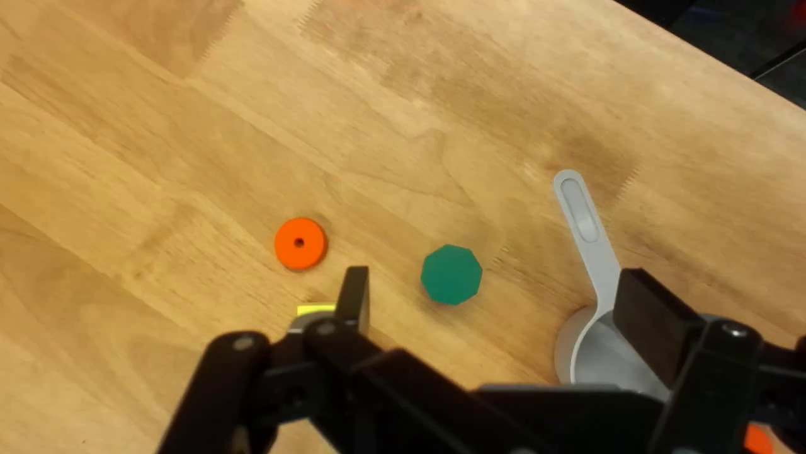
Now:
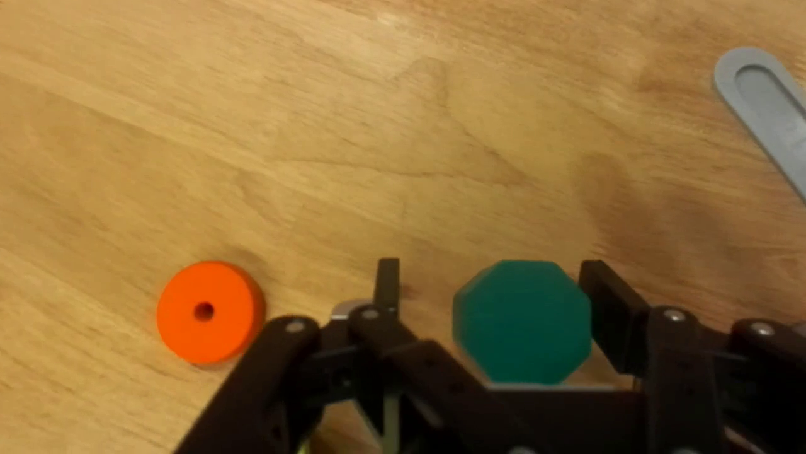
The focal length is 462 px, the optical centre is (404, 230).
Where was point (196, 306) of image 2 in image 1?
[295, 239]
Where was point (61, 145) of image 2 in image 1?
[233, 141]
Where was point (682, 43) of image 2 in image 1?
[575, 146]
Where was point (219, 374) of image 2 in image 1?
[299, 276]
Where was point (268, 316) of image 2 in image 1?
[328, 251]
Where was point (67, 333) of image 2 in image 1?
[225, 240]
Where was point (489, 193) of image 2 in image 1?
[453, 209]
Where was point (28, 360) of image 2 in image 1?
[204, 251]
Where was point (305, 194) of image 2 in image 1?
[357, 191]
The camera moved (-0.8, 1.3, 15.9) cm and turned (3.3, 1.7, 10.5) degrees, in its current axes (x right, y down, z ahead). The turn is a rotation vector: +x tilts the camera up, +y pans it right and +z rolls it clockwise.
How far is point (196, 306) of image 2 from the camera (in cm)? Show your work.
In image 1: (295, 239)
Lens distortion: small
Corrected for the turn = (295, 239) rotated by (-3.3, -1.7, -10.5) degrees = (286, 287)
Disparity in x = 286 - 196 = 90 px
Pixels from centre = 286 - 404 = -118 px
Depth = (focal length * move right - pixels from centre * move ahead) / disparity = (462 * (-0.8) - (-118) * 15.9) / 90 = (-369.6 - (-1876.2)) / 90 = 1506.6 / 90 = 16.7 cm
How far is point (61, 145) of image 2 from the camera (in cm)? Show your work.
In image 1: (233, 141)
Lens distortion: small
Corrected for the turn = (233, 141) rotated by (-3.3, -1.7, -10.5) degrees = (208, 201)
Disparity in x = 208 - 61 = 147 px
Pixels from centre = 208 - 404 = -196 px
Depth = (focal length * move right - pixels from centre * move ahead) / disparity = (462 * (-0.8) - (-196) * 15.9) / 147 = (-369.6 - (-3116.4)) / 147 = 2746.8 / 147 = 18.7 cm
